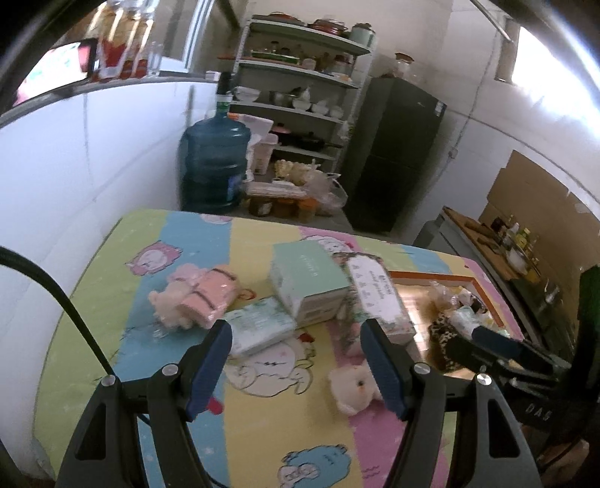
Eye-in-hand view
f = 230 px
Q1. Estimate how far from the lens point x=346, y=435 is. Answer in cm. No need to be exact.
A1. 19 centimeters.

Q2. Would you say point x=413, y=205 lies more than 500 centimeters from where the camera is?
A2. No.

Q3. Estimate how far from the lens point x=228, y=298 is. Answer in cm. No need to be exact.
A3. 26 centimeters.

Q4. How much distance separates the camera from point x=340, y=363, in cm? No need to be exact.
A4. 25 centimeters.

Q5. Depth reading at point x=394, y=208, in cm? No need to be exact.
A5. 203 centimeters.

Q6. Does the camera see point x=315, y=255 from a shorter distance than point x=230, y=420?
A6. No.

